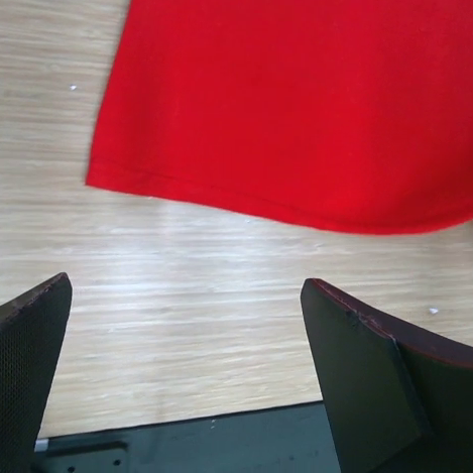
Operator: Approach-axis distance from fingertips to the red cloth at pixel x=351, y=110, please. Tell me briefly.
Robot: Looks like 24.0 centimetres.
Operator: Is the red cloth at pixel x=351, y=110 rightward of where the gripper currently is?
Robot: Yes
